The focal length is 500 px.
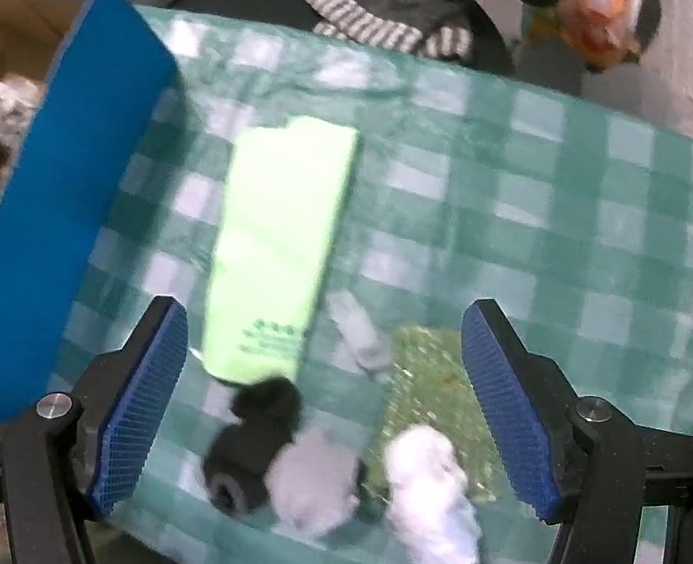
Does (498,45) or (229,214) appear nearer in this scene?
(229,214)

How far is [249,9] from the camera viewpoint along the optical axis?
1.962 feet

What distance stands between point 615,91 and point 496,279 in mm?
515

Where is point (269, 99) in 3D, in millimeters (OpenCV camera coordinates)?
(-54, -128, 334)

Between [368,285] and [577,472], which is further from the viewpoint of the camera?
[368,285]

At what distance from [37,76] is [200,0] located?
333mm

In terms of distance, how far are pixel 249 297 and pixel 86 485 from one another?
0.25 metres

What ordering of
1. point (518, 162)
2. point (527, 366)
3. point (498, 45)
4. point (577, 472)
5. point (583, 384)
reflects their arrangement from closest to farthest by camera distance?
point (577, 472), point (527, 366), point (583, 384), point (518, 162), point (498, 45)

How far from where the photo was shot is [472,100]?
0.32 meters

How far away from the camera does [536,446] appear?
7.9 cm

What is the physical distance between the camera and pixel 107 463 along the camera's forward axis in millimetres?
73

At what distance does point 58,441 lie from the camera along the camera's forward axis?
7.3cm

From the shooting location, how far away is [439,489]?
24.7cm

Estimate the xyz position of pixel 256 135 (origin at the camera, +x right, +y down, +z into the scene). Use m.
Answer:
(-0.062, -0.100, 0.331)

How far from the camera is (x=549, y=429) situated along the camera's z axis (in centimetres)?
8.0

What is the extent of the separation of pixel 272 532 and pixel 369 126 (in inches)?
10.88

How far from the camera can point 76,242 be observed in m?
0.31

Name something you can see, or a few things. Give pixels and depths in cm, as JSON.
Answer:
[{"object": "light green bag", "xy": [279, 241], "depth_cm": 31.7}, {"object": "green scrubby cloth", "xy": [425, 371], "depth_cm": 28.7}, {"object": "checkered tablecloth", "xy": [629, 224], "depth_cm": 29.3}, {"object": "black sock", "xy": [254, 441], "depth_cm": 27.8}, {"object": "white sock", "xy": [438, 510], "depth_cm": 24.1}, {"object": "grey sock", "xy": [315, 481], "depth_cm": 26.0}]
